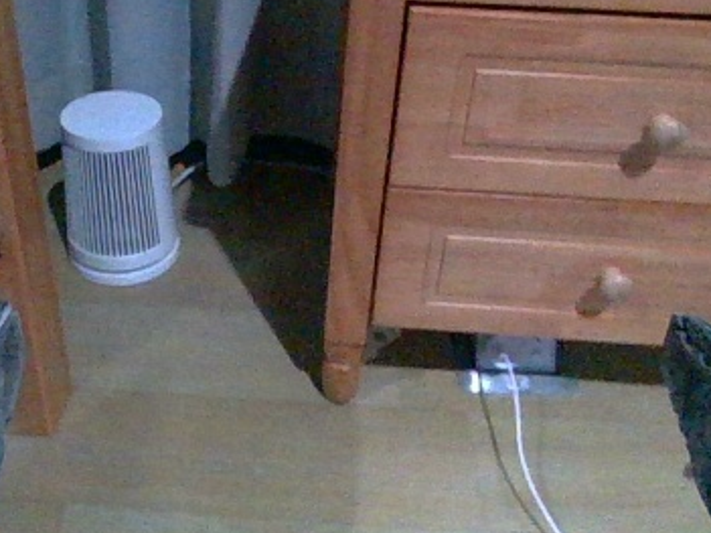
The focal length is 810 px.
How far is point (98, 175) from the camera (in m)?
0.863
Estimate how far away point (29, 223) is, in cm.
61.2
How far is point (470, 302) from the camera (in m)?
0.679
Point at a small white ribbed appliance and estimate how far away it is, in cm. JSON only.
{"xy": [118, 185], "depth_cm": 86.7}
